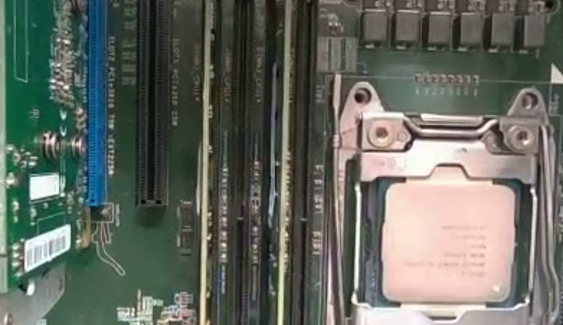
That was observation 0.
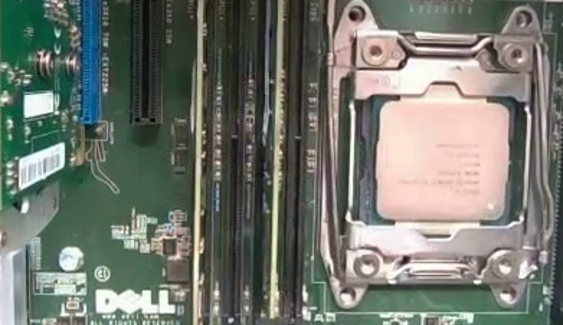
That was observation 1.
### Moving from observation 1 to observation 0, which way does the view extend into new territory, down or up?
up

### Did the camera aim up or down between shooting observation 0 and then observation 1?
down

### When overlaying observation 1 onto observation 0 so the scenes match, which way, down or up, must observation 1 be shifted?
down

